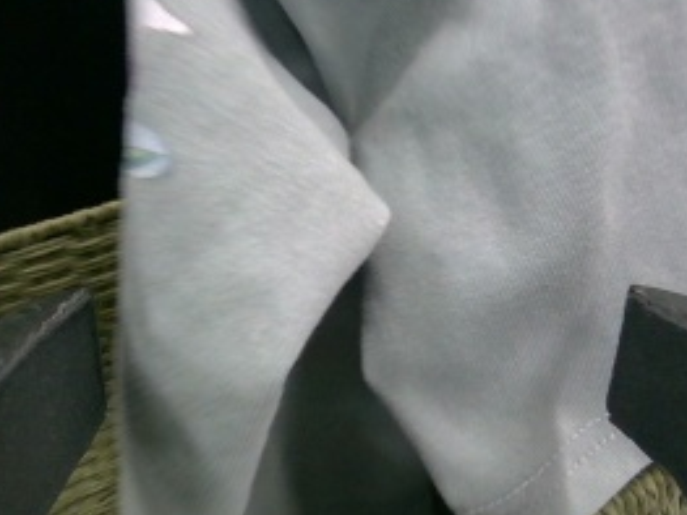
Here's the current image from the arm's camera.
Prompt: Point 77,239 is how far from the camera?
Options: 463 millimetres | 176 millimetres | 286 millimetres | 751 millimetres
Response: 286 millimetres

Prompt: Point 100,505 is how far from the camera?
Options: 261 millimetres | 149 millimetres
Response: 261 millimetres

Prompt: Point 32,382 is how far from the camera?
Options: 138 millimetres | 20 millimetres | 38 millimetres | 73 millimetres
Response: 73 millimetres

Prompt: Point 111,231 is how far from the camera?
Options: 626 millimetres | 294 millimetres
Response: 294 millimetres

